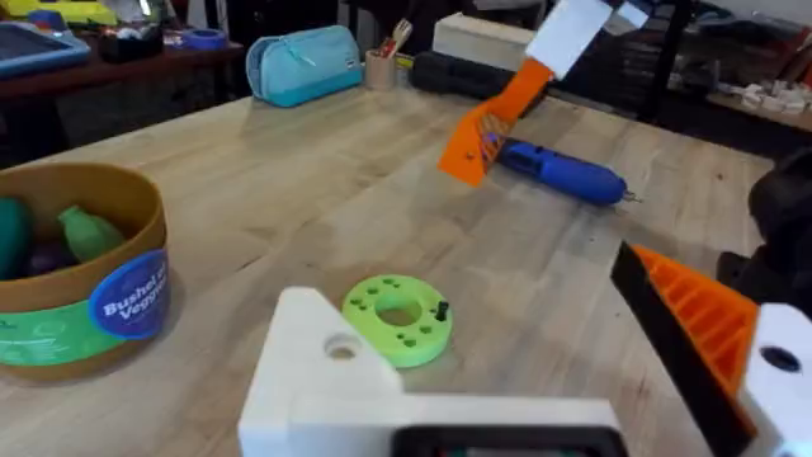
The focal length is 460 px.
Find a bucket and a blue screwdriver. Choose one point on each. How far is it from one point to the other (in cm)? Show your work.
Bucket: at (83, 312), depth ~ 27.3 cm
Blue screwdriver: at (579, 178), depth ~ 55.7 cm
Difference in the image plane ~ 41.7 cm
Depth difference = 55.7 - 27.3 = 28.4 cm
Total distance = sqrt(difference in the image plane**2 + depth difference**2) = sqrt(41.7**2 + 28.4**2) = 50.5 cm
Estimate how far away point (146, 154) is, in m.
0.551
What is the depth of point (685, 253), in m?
0.503
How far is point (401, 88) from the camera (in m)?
0.846
